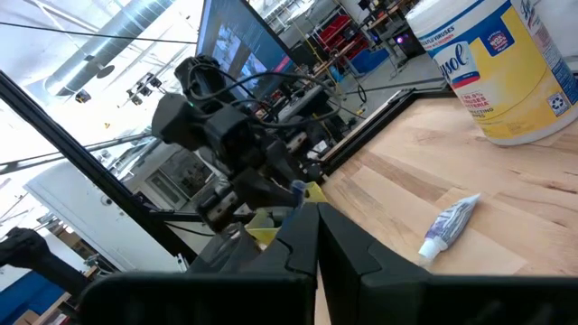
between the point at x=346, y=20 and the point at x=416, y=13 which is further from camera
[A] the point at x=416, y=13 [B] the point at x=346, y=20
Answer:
B
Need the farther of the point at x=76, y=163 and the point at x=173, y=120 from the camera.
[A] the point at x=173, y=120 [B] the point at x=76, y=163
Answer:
B
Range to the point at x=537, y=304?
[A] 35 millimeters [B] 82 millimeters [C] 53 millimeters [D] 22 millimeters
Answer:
A
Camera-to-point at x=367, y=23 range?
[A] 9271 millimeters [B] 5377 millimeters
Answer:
B
